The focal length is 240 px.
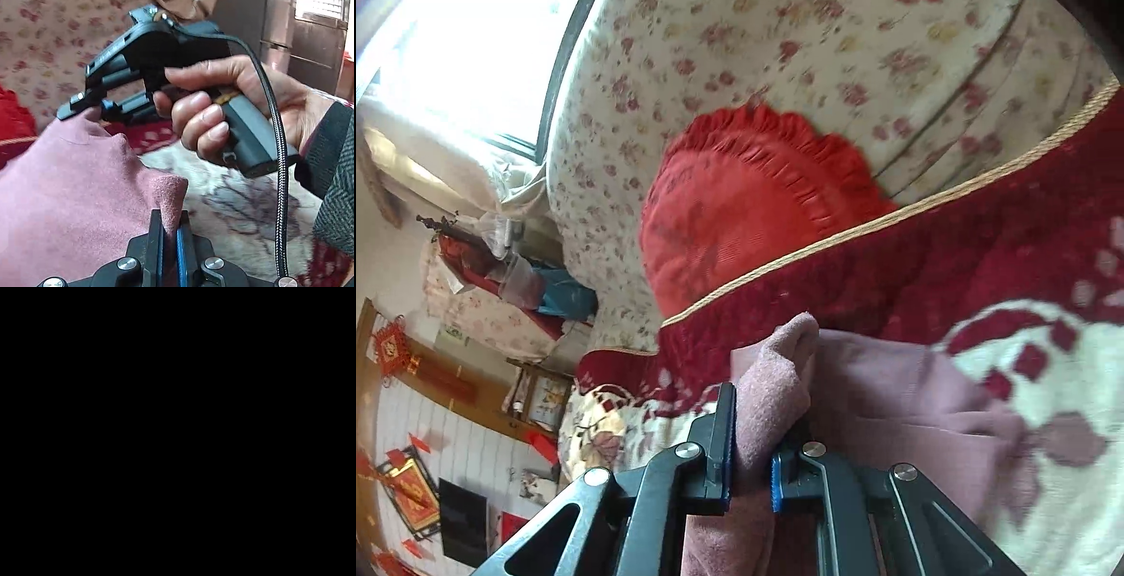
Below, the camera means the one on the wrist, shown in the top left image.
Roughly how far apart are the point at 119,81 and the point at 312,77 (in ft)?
7.97

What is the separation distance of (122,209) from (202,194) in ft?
0.64

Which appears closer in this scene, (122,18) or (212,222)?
(212,222)

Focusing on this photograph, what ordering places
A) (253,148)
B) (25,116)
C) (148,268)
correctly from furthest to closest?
(25,116) → (253,148) → (148,268)

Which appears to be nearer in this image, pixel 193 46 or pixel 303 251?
pixel 193 46

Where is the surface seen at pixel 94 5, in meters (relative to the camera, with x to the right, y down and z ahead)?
(-0.221, -0.386, 0.548)

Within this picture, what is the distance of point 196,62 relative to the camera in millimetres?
183

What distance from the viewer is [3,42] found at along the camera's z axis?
0.41 metres

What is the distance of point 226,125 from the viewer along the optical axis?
0.16 meters

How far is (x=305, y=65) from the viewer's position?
6.819 ft

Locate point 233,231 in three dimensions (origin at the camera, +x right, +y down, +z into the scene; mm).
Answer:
(65, 99, 249)

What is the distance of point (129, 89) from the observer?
0.59 metres

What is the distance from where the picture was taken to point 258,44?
1.03m

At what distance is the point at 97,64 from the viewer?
0.19 metres

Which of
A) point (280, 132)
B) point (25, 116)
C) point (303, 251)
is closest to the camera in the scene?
point (280, 132)

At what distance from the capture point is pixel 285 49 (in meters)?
1.21

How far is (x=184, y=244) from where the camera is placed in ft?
0.29

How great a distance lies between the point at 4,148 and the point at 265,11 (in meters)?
1.15

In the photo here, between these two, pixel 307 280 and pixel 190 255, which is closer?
pixel 190 255

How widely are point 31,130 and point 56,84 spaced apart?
0.14 meters

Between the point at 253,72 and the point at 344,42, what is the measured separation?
92.55 inches

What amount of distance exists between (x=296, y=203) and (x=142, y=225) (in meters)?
0.26

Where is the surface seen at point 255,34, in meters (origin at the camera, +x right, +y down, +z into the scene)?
(0.374, -0.527, 1.008)
